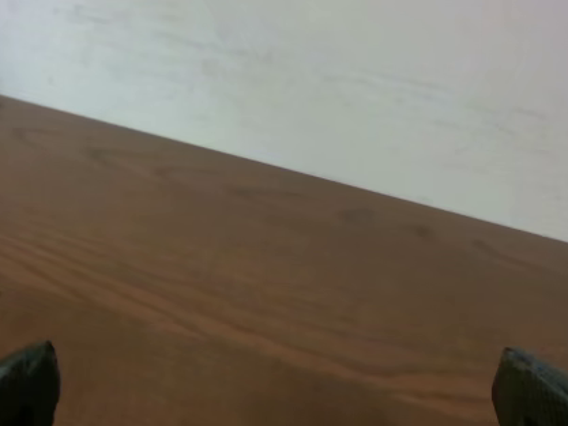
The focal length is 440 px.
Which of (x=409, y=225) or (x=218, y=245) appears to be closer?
(x=218, y=245)

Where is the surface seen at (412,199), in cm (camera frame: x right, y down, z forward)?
(17.2, -1.8, 59.7)

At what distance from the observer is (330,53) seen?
0.539 meters

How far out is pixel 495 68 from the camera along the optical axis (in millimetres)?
508

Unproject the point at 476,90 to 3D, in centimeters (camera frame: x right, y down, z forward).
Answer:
(22.5, -14.4, 52.2)

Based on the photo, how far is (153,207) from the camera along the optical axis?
0.470m

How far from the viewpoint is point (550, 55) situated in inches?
19.32

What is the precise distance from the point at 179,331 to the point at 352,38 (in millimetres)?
391

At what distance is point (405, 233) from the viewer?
20.50 inches

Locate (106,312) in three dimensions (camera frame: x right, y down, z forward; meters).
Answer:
(-0.133, 0.075, 0.328)

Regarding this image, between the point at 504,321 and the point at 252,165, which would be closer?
the point at 504,321

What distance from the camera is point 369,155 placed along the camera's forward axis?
584mm

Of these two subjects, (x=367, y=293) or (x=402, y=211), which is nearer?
(x=367, y=293)

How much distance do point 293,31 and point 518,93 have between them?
0.895 ft

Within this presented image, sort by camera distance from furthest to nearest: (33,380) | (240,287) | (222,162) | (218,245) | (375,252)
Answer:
(222,162) > (375,252) > (218,245) > (240,287) > (33,380)

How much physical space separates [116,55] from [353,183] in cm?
36.7

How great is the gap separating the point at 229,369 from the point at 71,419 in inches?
3.99

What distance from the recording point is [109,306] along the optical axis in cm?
33.2

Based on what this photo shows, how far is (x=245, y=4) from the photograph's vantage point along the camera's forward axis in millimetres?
536

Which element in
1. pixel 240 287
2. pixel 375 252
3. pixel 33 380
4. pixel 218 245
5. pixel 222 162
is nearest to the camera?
pixel 33 380

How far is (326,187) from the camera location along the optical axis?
590 millimetres

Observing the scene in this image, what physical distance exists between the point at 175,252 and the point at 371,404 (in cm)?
21.5

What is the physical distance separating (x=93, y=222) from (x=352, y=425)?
0.976ft
